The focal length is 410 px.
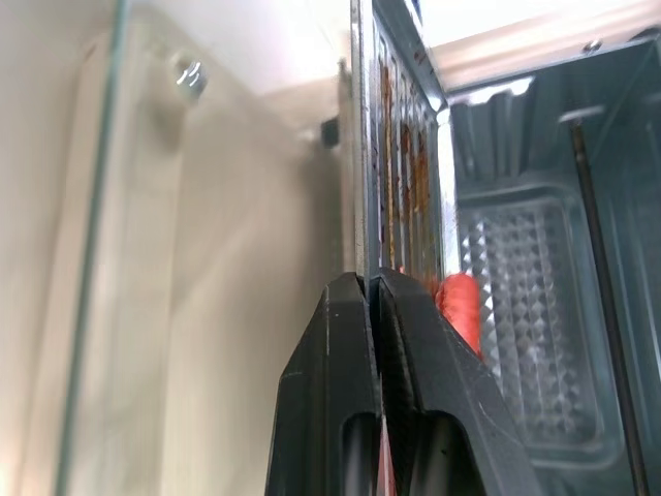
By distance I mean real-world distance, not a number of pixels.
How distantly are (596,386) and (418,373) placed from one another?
274mm

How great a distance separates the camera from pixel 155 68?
174 millimetres

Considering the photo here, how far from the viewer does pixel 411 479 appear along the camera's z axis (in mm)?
63

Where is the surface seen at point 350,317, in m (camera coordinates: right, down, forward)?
(0.004, 0.013, 0.073)

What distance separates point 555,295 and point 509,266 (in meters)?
0.037

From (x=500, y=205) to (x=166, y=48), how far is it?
0.252m

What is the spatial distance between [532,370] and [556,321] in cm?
3.9

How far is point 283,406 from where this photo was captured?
6.1 centimetres

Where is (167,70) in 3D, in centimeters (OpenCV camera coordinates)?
(-7.1, -7.9, 18.1)

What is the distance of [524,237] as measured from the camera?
0.997 feet

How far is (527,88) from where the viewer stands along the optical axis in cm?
23.2

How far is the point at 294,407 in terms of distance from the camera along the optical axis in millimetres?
60

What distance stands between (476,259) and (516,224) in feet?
0.132

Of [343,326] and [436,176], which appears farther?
[436,176]

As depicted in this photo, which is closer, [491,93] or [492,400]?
[492,400]

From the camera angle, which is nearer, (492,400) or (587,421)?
(492,400)

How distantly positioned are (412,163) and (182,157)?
0.101 m

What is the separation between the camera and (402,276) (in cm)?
8.7

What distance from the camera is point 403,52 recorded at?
151 mm

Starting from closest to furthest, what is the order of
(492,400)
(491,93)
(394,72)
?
1. (492,400)
2. (394,72)
3. (491,93)

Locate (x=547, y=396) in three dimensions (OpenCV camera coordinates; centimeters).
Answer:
(15.4, 10.3, 27.9)

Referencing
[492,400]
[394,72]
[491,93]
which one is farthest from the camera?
[491,93]

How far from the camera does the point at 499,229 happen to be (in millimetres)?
310
